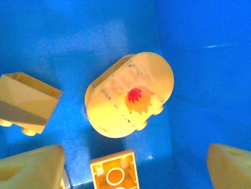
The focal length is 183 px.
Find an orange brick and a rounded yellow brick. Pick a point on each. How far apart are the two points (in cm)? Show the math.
Orange brick: at (115, 177), depth ≈ 13.1 cm
Rounded yellow brick: at (131, 94), depth ≈ 11.6 cm
Offset in the image plane ≈ 6.1 cm
Depth offset = 13.1 − 11.6 = 1.5 cm
Total distance = √(offset in the image plane² + depth offset²) = √(6.1² + 1.5²) = 6.3 cm
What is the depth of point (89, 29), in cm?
13.6
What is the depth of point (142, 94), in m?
0.118
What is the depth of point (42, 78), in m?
0.131
